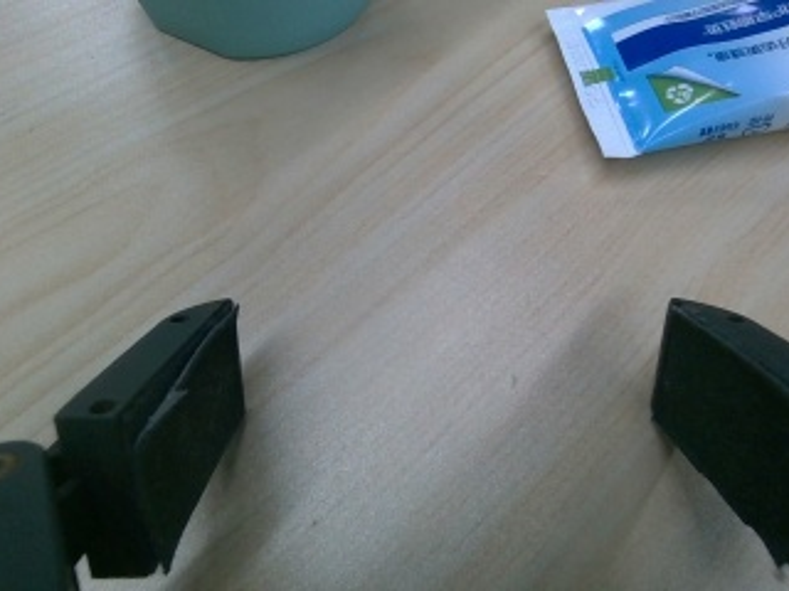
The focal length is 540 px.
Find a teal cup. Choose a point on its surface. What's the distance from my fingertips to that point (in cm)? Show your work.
Where the fingertips would meet: at (442, 331), depth ≈ 11.4 cm
Teal cup: at (245, 30), depth ≈ 14.2 cm
Forward = object depth − fingertip depth = 14.2 − 11.4 = 2.8 cm
Right of the fingertips ≈ -5.0 cm
Down from the fingertips ≈ -7.8 cm
Total distance = √(forward² + right² + down²) = √(2.8² + (-5.0)² + (-7.8)²) = 9.7 cm
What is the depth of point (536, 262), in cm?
12.1
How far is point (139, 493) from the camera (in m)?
0.062
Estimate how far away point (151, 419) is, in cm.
6.6
